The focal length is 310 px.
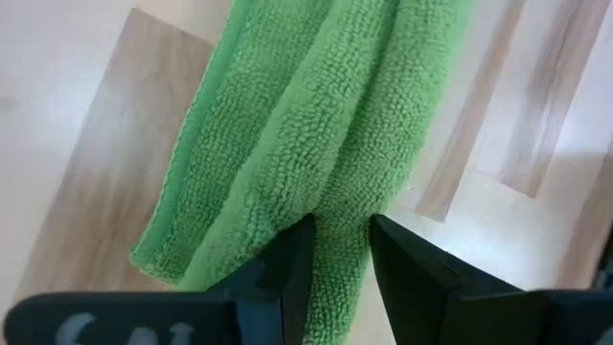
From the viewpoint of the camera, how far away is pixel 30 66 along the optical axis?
3.65 inches

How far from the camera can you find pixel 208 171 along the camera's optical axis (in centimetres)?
9.8

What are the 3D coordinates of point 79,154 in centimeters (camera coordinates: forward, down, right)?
(9.8, -0.7, -7.4)

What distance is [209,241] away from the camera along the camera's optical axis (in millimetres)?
93

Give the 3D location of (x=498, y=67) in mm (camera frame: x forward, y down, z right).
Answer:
(132, -47, 82)

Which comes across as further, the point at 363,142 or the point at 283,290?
the point at 363,142

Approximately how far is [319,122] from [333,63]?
1.8 centimetres

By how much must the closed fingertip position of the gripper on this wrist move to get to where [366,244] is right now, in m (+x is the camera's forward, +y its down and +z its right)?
(-0.005, 0.004, 0.009)

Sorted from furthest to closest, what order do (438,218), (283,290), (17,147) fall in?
(438,218)
(17,147)
(283,290)

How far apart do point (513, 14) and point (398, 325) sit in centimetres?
13.5

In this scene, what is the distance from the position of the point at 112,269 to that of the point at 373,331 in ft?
0.336

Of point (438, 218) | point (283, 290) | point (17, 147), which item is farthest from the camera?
point (438, 218)

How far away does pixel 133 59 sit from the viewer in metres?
0.099

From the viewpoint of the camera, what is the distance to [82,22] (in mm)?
95

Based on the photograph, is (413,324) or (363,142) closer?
(413,324)

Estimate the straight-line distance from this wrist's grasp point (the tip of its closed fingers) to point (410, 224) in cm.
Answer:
3.8

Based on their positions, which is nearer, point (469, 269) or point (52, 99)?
point (469, 269)

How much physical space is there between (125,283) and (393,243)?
9.1 centimetres

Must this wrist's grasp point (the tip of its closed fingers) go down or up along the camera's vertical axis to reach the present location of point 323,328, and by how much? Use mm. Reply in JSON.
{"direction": "down", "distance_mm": 31}

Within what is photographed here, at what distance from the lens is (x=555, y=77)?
0.460 feet

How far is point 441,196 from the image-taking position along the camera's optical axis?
133mm

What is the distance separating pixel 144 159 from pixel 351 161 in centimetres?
6.9

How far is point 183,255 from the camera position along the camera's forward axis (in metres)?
0.098

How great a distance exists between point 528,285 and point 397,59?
0.132m

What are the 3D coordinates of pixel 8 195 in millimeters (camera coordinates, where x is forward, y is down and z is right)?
(93, 6, -91)

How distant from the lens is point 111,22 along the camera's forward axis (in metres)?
0.096

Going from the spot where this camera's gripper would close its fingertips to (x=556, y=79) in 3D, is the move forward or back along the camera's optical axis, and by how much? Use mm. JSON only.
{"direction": "forward", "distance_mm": 31}
